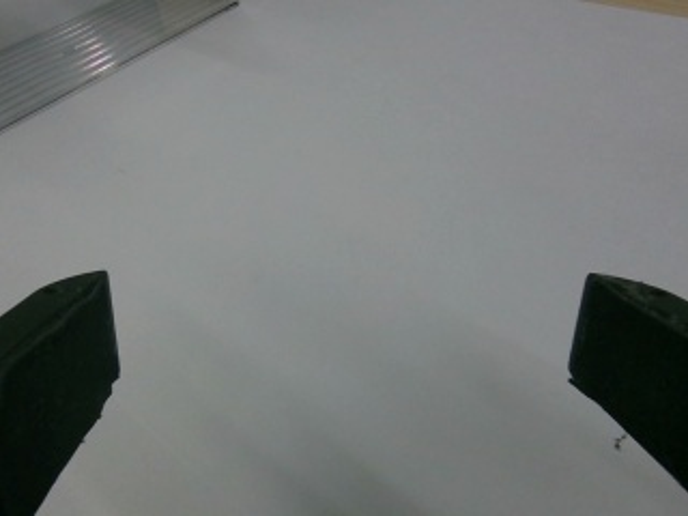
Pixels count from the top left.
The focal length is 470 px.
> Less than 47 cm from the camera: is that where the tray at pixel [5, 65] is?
Yes.
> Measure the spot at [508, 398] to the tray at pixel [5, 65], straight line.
365 mm.
